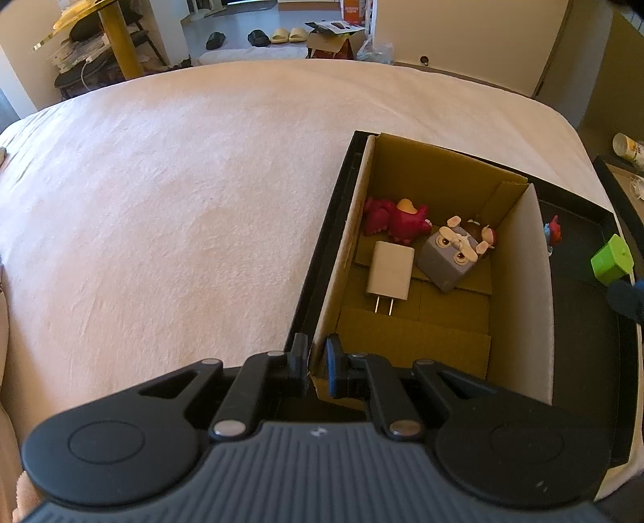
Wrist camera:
(1) What is the true 3D distance from the spot at pixel (230, 353) to the spot at pixel (274, 149) (cm)?
Solution: 24.8 centimetres
(2) What is the true 3D distance from the spot at pixel (548, 321) to the spot at pixel (105, 297) (cm)?
Solution: 39.3 centimetres
(3) What is the true 3D distance from the spot at pixel (147, 309) to the spot at pixel (331, 93) (cm)?
Solution: 39.3 centimetres
(4) The spot at pixel (506, 354) and the spot at pixel (548, 321): which of them is farther from the lens?
Solution: The spot at pixel (506, 354)
(5) Tell me how far into the scene the spot at pixel (147, 309) sits, measured from the camera. (Unit: cm)
Solution: 25.4 centimetres
(6) Where along the depth axis is the spot at pixel (230, 353), counting from the camera (cm)?
Solution: 23.5 centimetres
(7) Depth estimate for the spot at pixel (274, 149), please. (Unit: cm)
Solution: 35.0 centimetres
